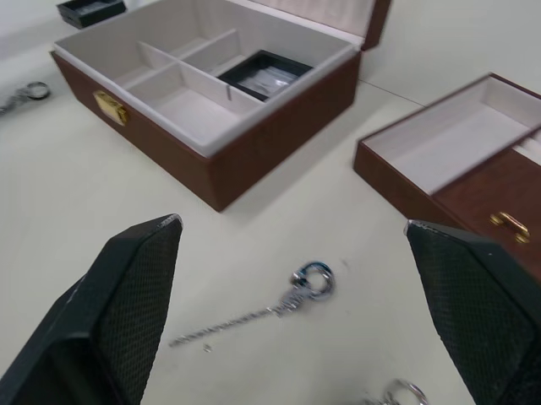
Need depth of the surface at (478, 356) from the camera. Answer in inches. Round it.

3

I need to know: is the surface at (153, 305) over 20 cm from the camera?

no

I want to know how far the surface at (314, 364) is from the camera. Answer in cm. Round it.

17

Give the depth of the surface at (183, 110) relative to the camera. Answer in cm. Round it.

30

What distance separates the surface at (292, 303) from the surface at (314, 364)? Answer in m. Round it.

0.03

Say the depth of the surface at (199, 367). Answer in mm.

172

